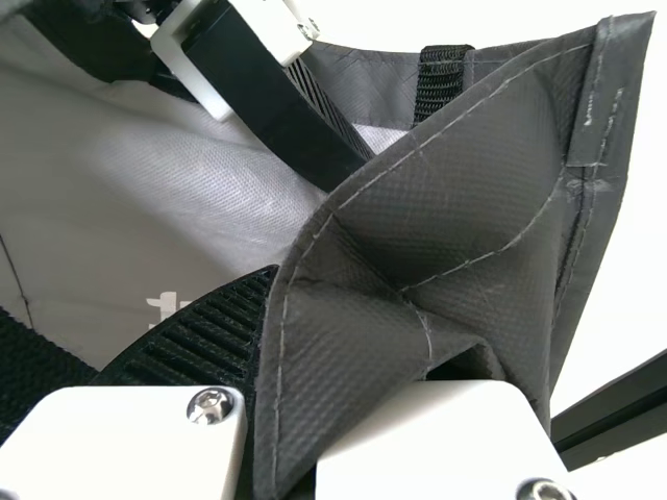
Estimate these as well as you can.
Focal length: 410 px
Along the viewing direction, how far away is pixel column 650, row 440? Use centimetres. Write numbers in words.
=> twenty-nine centimetres
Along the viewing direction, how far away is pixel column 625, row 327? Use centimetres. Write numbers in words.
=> twenty-seven centimetres
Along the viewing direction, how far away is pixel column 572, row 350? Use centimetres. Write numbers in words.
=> thirty-one centimetres
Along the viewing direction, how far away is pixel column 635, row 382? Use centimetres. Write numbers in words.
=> twenty-eight centimetres
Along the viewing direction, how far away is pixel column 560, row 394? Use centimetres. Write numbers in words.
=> thirty-four centimetres
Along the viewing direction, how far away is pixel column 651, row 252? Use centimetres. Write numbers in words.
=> twenty-four centimetres
